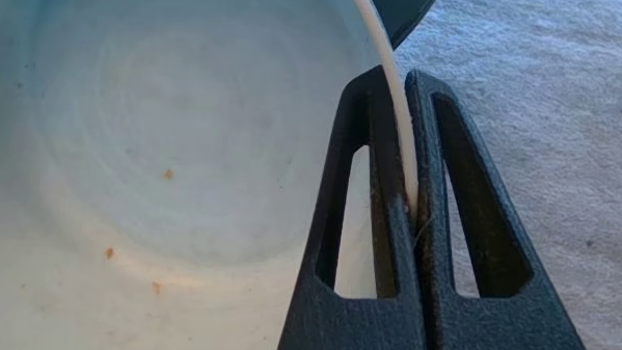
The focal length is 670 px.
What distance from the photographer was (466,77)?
1110 mm

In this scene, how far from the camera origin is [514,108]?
107.0cm

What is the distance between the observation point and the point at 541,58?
1.137 metres

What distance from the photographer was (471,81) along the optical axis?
111.1 cm

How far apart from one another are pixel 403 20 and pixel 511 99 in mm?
579

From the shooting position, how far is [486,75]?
1119 mm

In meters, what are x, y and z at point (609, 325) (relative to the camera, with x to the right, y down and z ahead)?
(0.376, 0.189, 0.842)

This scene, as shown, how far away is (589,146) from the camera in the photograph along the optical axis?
3.280 feet

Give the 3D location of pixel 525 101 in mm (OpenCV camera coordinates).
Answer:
(354, -121, 1079)

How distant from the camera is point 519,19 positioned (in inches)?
47.22

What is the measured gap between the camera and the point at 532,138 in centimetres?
103.2

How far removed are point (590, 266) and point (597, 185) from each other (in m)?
0.136

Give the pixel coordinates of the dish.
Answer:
[74,112]
